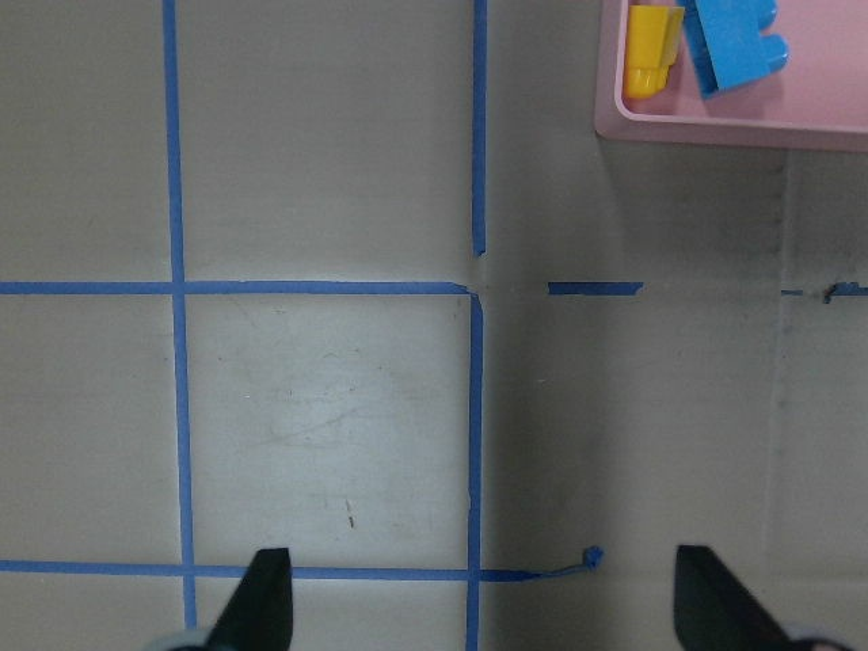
**How far sideways must you move the gripper to be aligned with the yellow block seen at (653,26) in cm?**
Right 12.9 cm

**From what the wrist cam shows, up or down to be dead-on the yellow block seen at (653,26)?**
Up

**camera to the yellow block seen at (653,26) distance pls
Use cm.**
Around 41.1 cm

